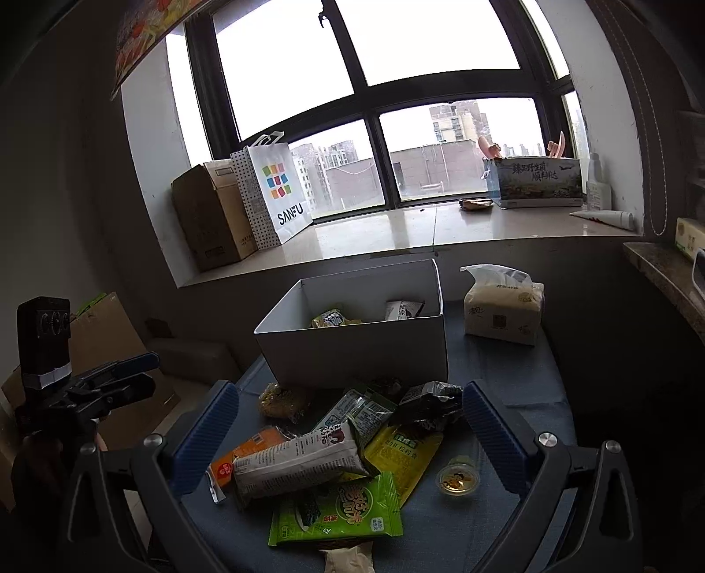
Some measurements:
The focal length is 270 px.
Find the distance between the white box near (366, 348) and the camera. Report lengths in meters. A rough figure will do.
0.38 m
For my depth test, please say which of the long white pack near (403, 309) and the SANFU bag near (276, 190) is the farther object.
The SANFU bag
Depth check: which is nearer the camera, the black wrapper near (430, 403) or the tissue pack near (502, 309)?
The black wrapper
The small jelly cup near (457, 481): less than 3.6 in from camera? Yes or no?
No
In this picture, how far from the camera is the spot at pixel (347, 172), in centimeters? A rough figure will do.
107 cm
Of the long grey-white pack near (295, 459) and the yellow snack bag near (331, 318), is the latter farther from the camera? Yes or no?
Yes
